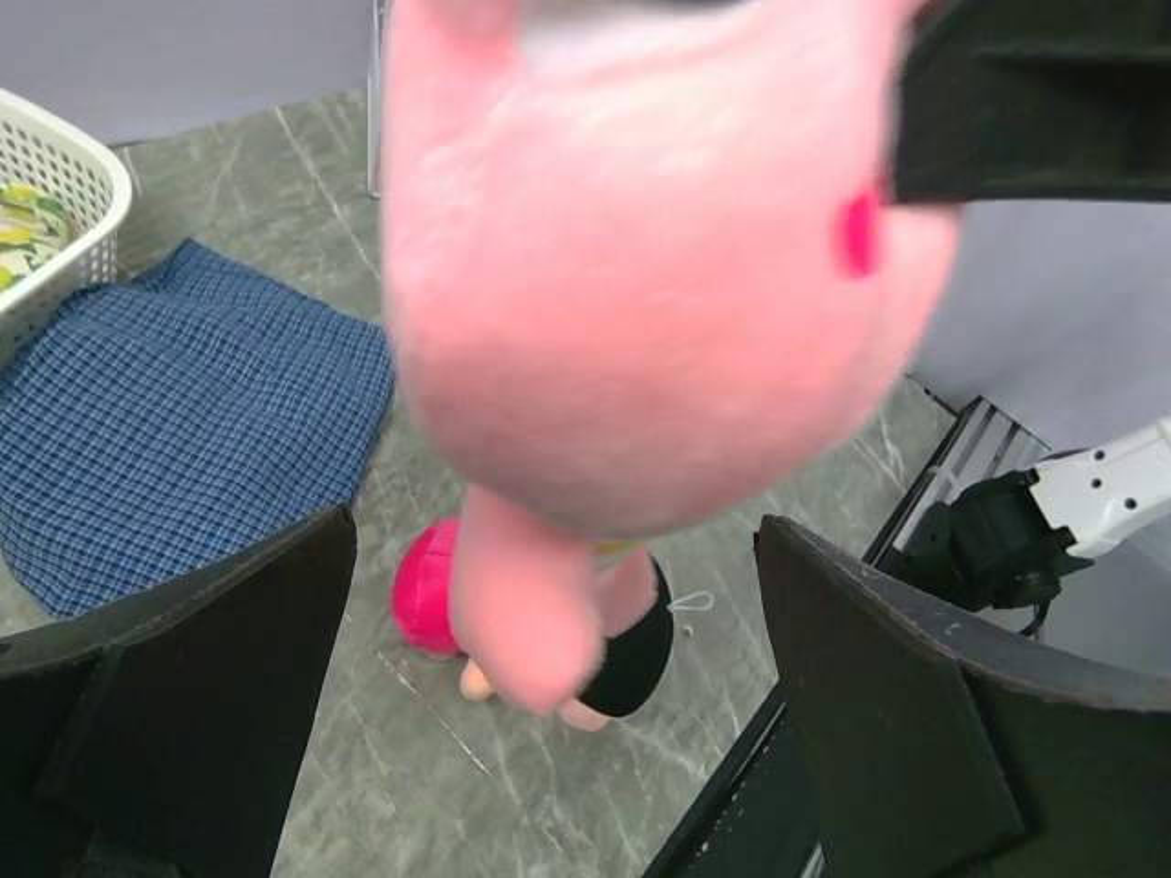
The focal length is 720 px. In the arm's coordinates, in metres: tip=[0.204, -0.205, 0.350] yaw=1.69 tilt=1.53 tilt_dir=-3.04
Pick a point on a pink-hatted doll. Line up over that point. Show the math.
Pink-hatted doll: pixel (661, 291)
Going straight down, the gripper lands at: (554, 528)
Gap right in the picture ≈ -0.006 m, after correcting for the viewing angle (in raw pixels, the point is right of the landing spot)
Gap up in the picture ≈ -0.009 m, after correcting for the viewing angle (in raw pixels, the point is above the landing spot)
Picture right, in the arm's axes = (cos(yaw), sin(yaw)) = (cos(1.69), sin(1.69)) = (-0.119, 0.993)
Picture up, in the arm's axes = (-sin(yaw), cos(yaw)) = (-0.993, -0.119)
Move = gap right * picture right + gap up * picture up = -0.006 * (-0.119, 0.993) + (-0.009) * (-0.993, -0.119) = (0.010, -0.005) m
Target = tip + move = (0.204, -0.205) + (0.010, -0.005) = (0.214, -0.210) m
Length of the move = sqrt(0.010^2 + (-0.005)^2) = 0.011 m
Already lined up (within 0.02 m)? 0.011 < 0.02, so yes
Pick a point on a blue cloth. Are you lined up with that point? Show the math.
Blue cloth: pixel (193, 406)
Going straight down, the gripper lands at: (554, 528)
Gap right in the picture ≈ -0.171 m
Gap up in the picture ≈ 0.213 m
Picture right, in the arm's axes = (cos(yaw), sin(yaw)) = (cos(1.69), sin(1.69)) = (-0.119, 0.993)
Picture up, in the arm's axes = (-sin(yaw), cos(yaw)) = (-0.993, -0.119)
Move = gap right * picture right + gap up * picture up = -0.171 * (-0.119, 0.993) + 0.213 * (-0.993, -0.119) = (-0.191, -0.195) m
Target = tip + move = (0.204, -0.205) + (-0.191, -0.195) = (0.013, -0.400) m
Length of the move = sqrt((-0.191)^2 + (-0.195)^2) = 0.273 m
Lined up (within 0.02 m)? 0.273 >= 0.02, so no
